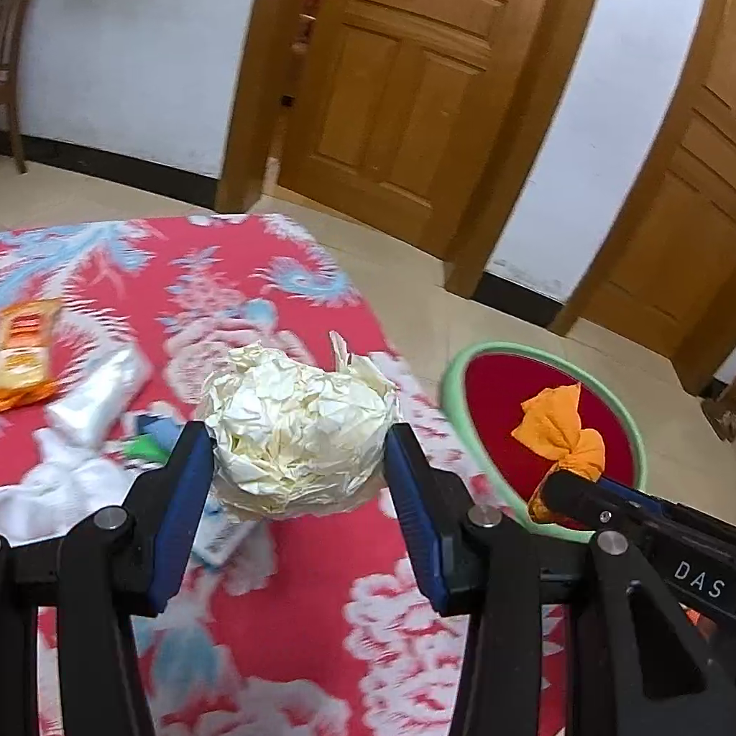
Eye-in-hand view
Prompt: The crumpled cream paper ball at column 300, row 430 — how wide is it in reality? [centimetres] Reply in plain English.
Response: The breadth of the crumpled cream paper ball at column 300, row 430 is about 5.4 centimetres.

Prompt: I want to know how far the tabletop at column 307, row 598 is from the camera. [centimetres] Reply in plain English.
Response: Looking through the camera, the tabletop at column 307, row 598 is about 20.2 centimetres away.

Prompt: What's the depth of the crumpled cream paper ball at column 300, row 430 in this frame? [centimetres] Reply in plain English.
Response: The distance between the lens and the crumpled cream paper ball at column 300, row 430 is 11.9 centimetres.

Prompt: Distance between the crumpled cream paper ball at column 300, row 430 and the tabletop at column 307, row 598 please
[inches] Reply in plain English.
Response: The crumpled cream paper ball at column 300, row 430 and the tabletop at column 307, row 598 are 5.7 inches apart.

